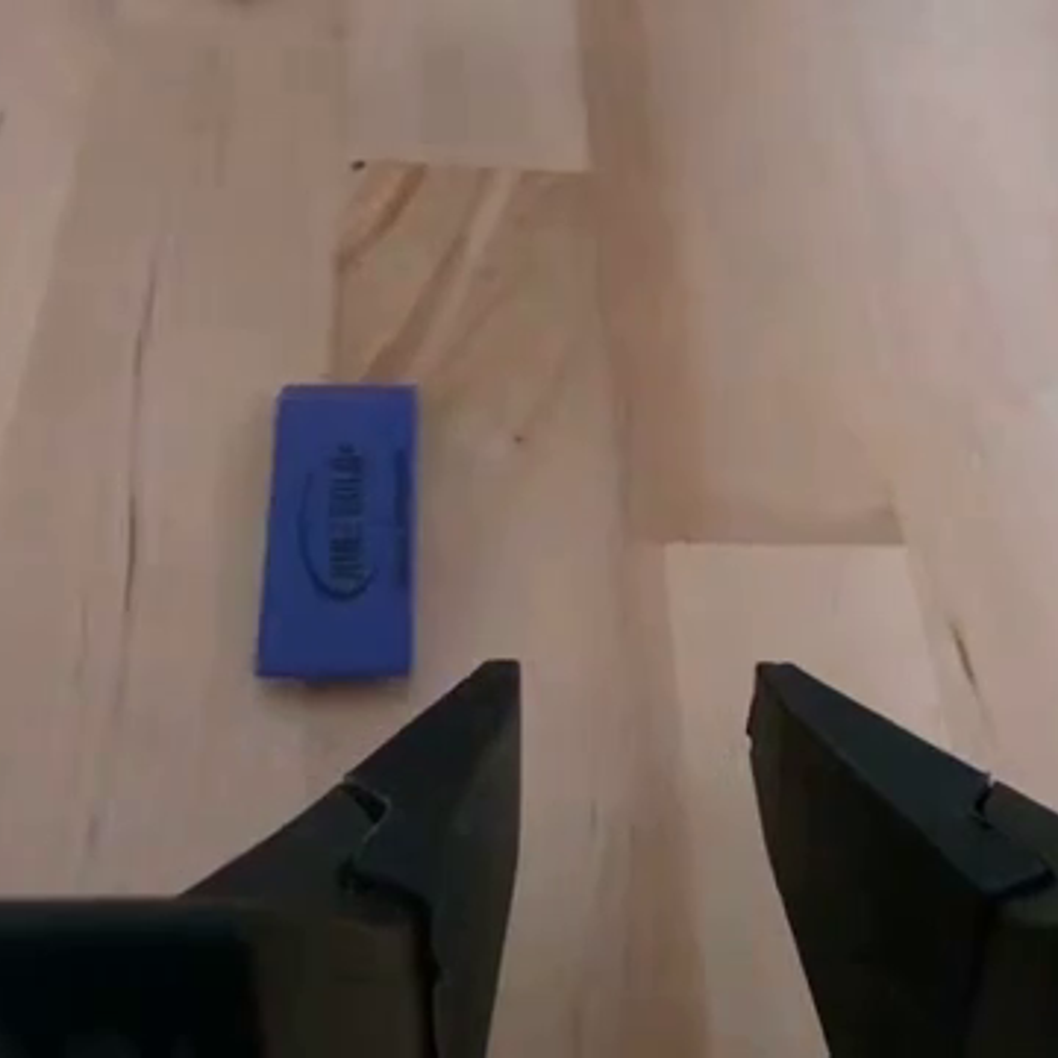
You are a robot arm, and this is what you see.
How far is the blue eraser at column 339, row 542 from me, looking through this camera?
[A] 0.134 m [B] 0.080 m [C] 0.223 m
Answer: A
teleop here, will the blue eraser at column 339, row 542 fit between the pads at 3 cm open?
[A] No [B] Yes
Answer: B
